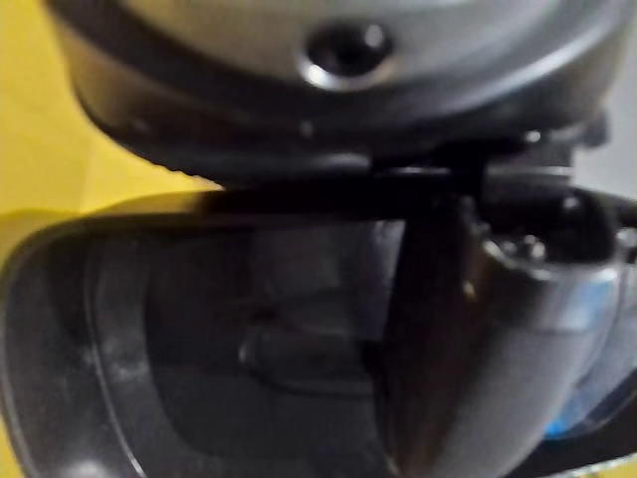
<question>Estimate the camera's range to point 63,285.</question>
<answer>about 10 cm</answer>
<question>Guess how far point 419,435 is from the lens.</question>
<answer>about 6 cm</answer>
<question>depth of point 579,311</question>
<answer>about 4 cm</answer>
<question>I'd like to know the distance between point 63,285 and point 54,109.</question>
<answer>about 10 cm</answer>
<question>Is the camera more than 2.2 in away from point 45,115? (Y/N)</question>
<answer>Y</answer>
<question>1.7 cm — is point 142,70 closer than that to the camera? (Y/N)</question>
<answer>N</answer>
